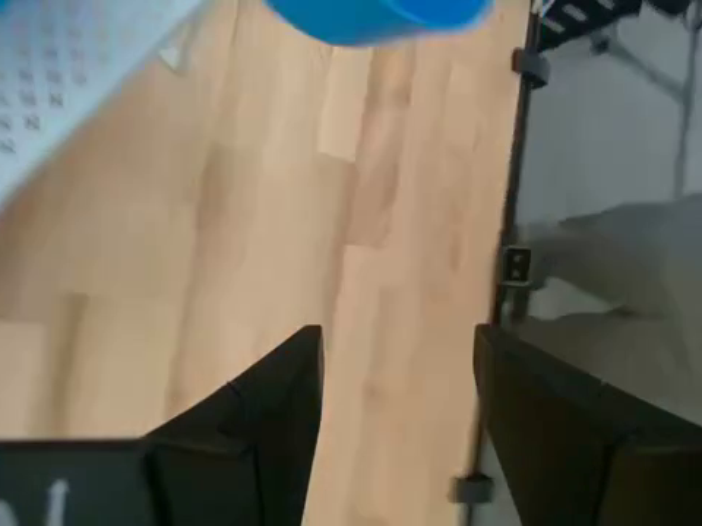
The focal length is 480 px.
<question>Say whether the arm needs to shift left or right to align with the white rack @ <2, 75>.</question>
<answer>left</answer>
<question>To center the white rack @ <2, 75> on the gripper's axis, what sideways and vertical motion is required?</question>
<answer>left 7.0 inches, up 2.6 inches</answer>
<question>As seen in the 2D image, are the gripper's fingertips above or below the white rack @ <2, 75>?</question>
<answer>below</answer>
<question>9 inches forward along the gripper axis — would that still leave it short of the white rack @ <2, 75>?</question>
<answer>nope</answer>
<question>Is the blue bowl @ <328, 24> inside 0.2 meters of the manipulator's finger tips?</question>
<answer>yep</answer>
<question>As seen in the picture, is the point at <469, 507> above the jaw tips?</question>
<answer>nope</answer>
